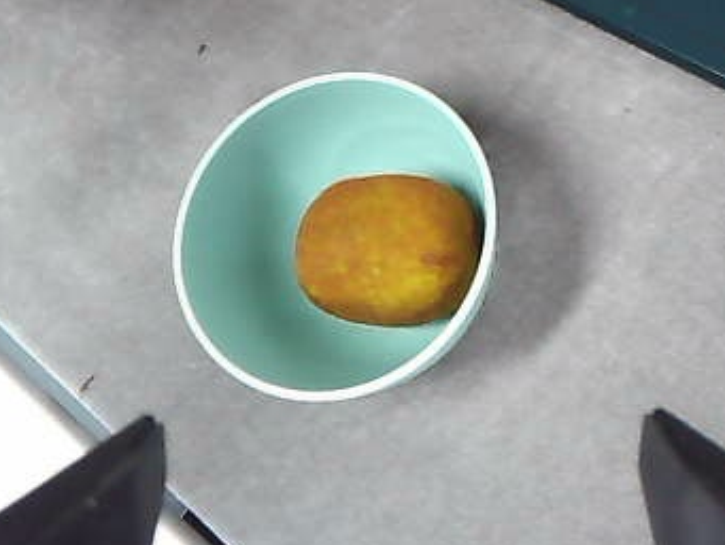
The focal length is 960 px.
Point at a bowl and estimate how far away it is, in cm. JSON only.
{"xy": [336, 126], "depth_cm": 37.6}
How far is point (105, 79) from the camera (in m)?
0.453
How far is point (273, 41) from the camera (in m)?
0.433
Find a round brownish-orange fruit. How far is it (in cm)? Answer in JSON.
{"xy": [390, 243], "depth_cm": 33.4}
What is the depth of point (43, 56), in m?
0.468
